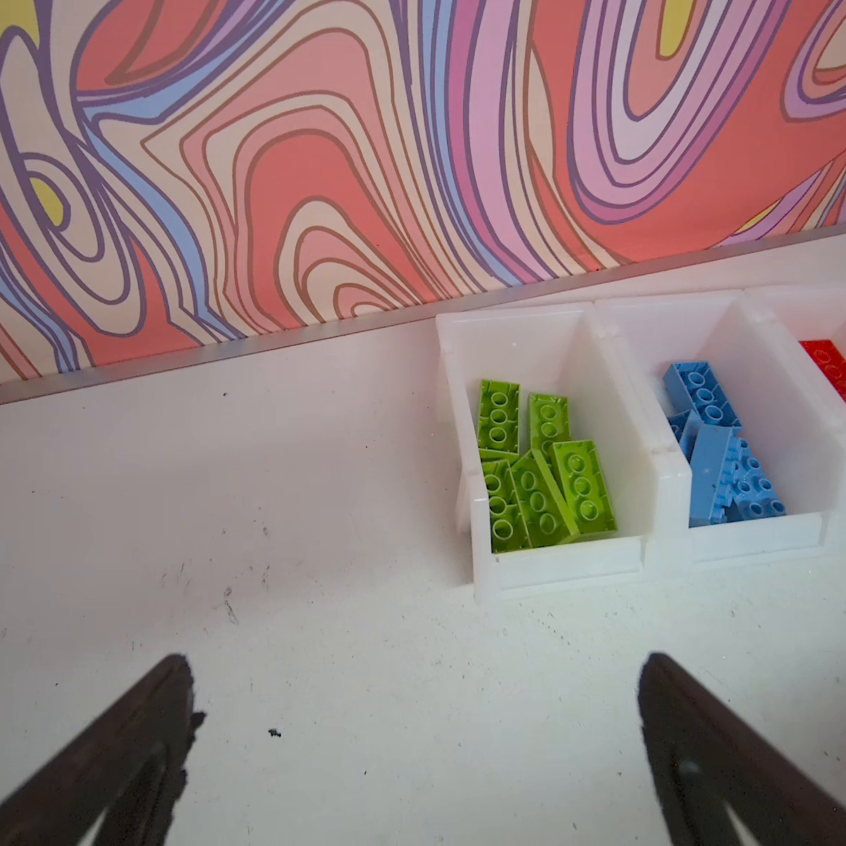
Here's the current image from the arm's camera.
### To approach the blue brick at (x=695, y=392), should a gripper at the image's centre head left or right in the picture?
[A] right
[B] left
A

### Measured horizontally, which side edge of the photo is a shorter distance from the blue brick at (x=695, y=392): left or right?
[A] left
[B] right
B

